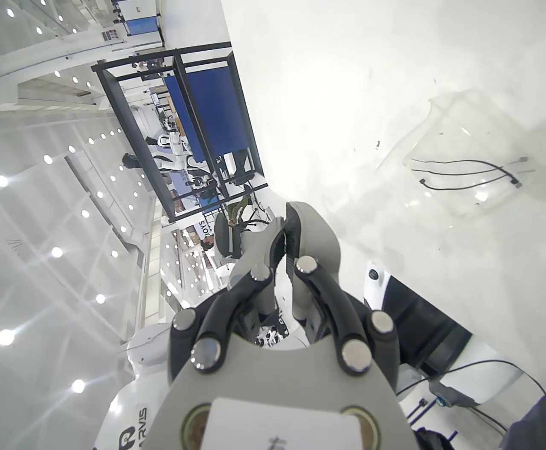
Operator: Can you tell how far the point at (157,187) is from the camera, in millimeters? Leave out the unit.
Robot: 1046
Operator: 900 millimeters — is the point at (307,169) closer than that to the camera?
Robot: yes
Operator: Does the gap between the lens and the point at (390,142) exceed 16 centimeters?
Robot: yes
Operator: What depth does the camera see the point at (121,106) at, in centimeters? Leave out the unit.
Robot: 96.8
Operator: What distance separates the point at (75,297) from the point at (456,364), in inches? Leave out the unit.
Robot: 183.5
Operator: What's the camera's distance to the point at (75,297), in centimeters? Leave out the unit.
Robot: 299.6
